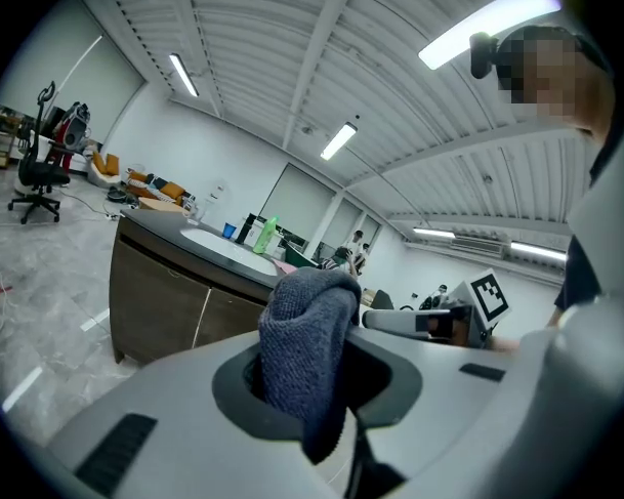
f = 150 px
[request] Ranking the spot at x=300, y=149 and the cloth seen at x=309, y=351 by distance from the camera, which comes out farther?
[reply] the spot at x=300, y=149
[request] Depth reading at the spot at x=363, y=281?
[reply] 4.63 metres
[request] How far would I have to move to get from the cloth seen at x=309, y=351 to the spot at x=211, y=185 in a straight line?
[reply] 4.14 metres
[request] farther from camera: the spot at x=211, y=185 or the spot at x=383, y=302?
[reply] the spot at x=211, y=185
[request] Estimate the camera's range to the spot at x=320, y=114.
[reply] 2.02 metres
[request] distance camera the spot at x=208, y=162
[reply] 2.95 metres
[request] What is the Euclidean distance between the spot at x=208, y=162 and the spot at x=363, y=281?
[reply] 5.35 metres
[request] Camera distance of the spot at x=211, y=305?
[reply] 0.43 metres
